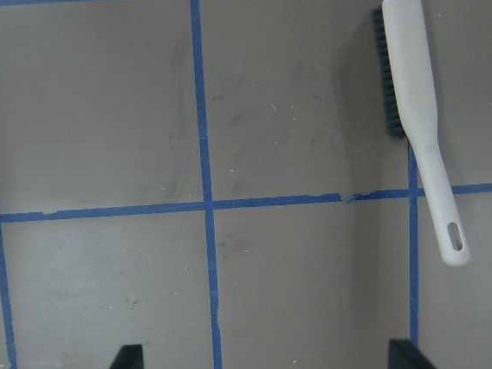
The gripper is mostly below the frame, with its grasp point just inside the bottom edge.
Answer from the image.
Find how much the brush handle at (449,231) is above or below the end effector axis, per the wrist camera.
0.9cm up

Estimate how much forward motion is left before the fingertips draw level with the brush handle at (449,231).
about 23.4cm

